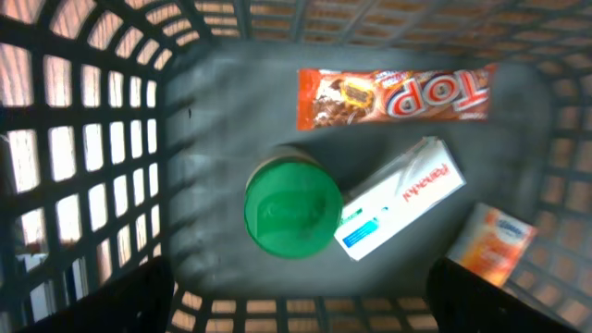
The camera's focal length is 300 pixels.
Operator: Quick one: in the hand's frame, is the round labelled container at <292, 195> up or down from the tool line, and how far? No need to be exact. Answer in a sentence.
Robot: The up/down move of the end effector in its own frame that lines it up with the round labelled container at <292, 195> is 3 centimeters down.
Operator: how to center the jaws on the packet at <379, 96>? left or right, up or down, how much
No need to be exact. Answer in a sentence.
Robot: It needs 7 centimeters to the right and 1 centimeter up.
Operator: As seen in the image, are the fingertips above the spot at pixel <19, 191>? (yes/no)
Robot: No.
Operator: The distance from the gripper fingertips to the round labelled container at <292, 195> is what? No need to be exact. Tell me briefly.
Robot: approx 10 centimeters
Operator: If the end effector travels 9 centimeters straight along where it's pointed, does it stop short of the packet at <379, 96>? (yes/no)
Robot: yes
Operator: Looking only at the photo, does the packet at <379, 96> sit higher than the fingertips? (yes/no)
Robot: Yes.
